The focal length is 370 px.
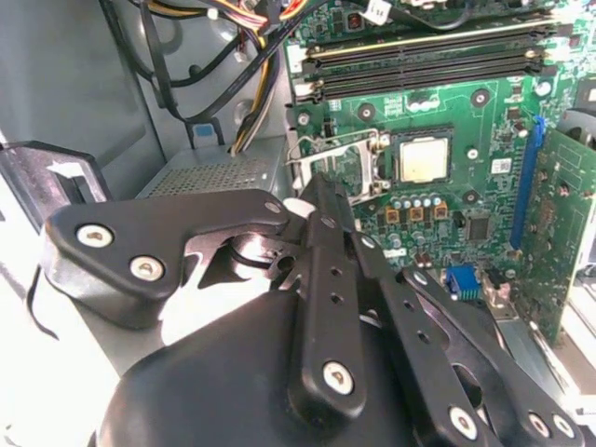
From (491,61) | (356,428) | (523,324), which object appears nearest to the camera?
(356,428)

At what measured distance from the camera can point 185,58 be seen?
0.253 metres

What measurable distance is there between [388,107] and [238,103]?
0.106m

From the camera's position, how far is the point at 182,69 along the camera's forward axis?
0.257m

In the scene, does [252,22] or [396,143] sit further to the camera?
[396,143]

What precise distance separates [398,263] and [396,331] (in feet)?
0.801

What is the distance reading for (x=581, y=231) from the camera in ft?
0.695

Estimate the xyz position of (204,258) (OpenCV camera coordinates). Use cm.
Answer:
(-2.5, 1.0, 9.8)

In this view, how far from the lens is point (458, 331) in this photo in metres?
0.103

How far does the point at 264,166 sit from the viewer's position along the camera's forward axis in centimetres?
23.3

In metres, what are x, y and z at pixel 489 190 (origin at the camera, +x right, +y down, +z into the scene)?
(0.146, -0.023, 0.278)

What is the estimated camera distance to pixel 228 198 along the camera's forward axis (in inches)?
4.19

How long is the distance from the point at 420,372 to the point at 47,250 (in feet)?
0.250

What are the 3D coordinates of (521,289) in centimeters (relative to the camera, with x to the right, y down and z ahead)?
(18.1, 5.5, 29.3)

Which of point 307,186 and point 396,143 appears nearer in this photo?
point 307,186

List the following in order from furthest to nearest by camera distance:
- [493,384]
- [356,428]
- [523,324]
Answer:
[523,324] > [493,384] > [356,428]

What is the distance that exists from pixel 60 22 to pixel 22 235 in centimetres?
12.6

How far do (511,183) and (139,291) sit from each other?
0.932 ft

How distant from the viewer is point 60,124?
0.188 metres

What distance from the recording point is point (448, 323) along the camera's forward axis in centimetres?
10.6

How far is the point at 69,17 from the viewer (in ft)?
0.659

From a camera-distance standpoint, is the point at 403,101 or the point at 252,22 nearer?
the point at 252,22

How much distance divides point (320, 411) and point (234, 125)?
0.244 meters
